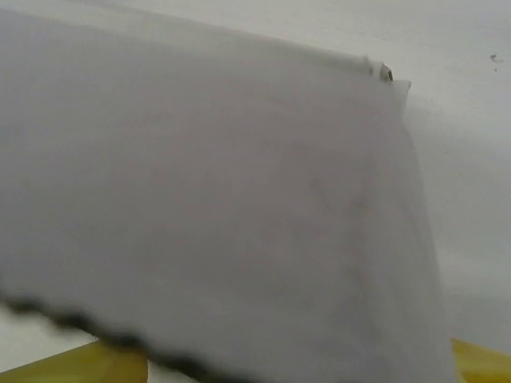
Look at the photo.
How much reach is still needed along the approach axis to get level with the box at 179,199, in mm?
43
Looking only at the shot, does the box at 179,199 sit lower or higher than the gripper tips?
higher
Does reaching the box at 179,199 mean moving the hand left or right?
left
